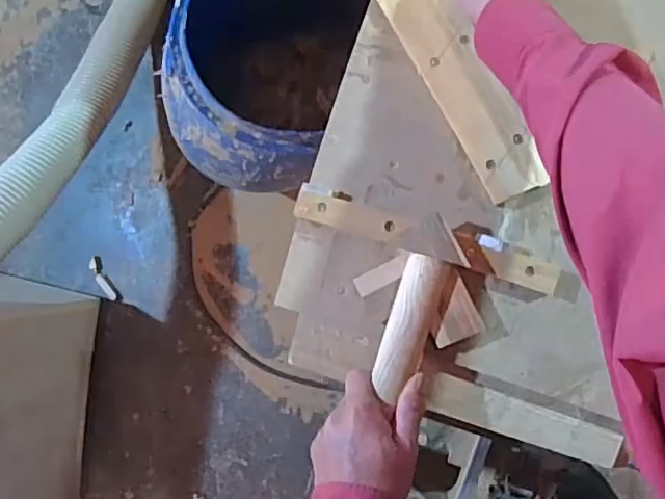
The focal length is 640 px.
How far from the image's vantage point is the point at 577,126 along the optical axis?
1.212ft

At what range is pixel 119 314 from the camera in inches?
62.41

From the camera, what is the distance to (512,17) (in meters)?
0.455

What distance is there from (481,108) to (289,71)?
83.8 cm

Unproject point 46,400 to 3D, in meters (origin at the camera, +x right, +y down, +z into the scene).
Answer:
(-0.655, 0.307, 1.325)

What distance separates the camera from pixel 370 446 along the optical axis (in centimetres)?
52.0

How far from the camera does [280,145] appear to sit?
2.898 ft

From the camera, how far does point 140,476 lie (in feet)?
5.147

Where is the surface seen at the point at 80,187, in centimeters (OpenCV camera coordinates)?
(-66.4, -18.8, 160.5)

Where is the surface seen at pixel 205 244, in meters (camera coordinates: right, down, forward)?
(-0.303, -0.018, 1.526)

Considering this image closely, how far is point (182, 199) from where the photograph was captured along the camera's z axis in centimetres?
156.1

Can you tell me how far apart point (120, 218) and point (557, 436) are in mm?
1301

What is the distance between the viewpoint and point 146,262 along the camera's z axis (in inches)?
61.81

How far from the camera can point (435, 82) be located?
57.4 centimetres
